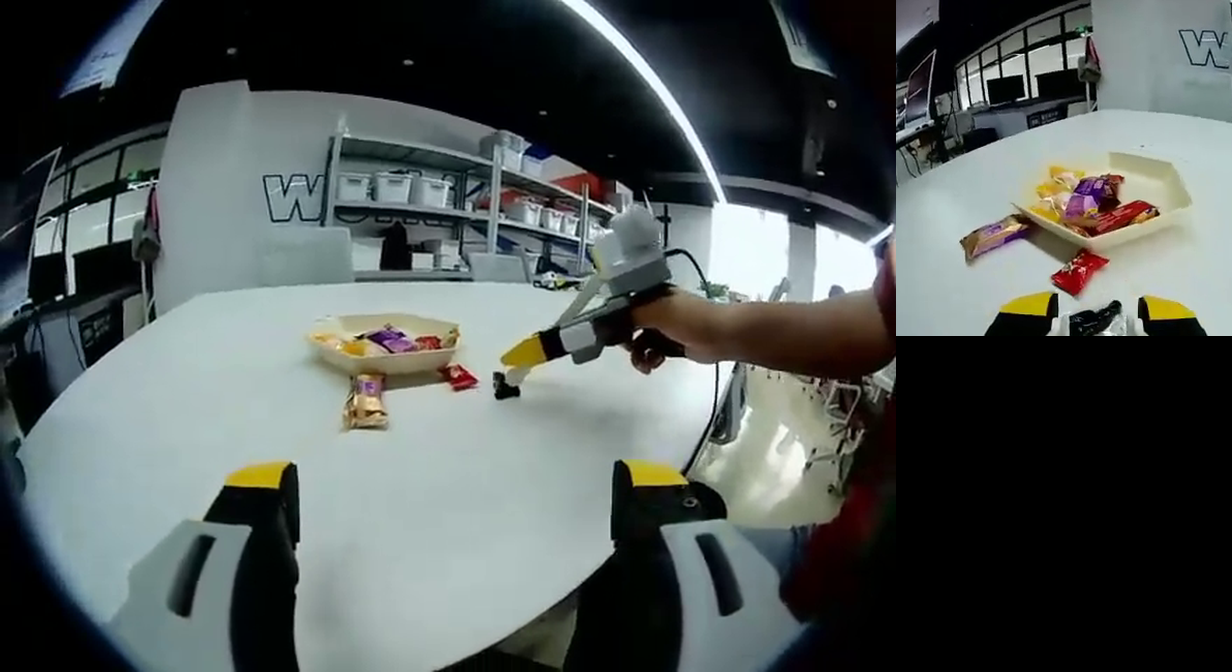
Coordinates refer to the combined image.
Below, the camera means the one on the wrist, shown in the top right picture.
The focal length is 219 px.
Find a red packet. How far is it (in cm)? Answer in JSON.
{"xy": [1079, 271], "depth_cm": 17.3}
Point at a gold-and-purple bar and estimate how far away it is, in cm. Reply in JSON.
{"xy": [993, 237], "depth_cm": 21.2}
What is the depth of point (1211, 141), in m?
0.536
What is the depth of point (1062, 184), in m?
0.281
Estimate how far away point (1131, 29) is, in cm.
200.2
